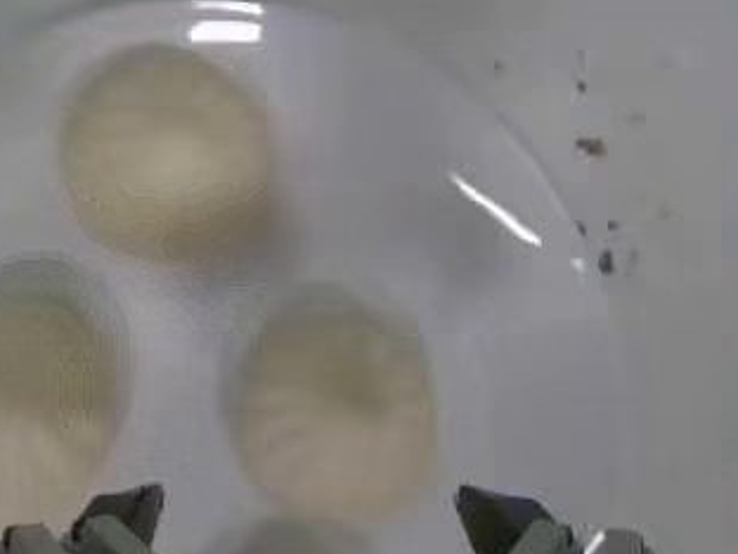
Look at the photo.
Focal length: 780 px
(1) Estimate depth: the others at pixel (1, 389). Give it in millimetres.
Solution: 272 mm
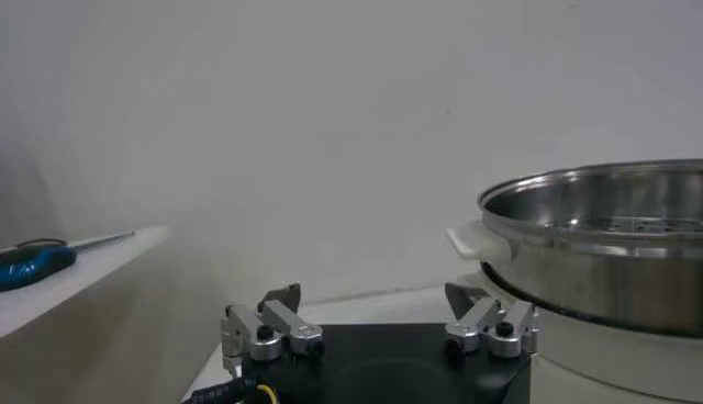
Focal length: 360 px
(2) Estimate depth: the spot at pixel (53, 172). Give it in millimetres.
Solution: 656 mm
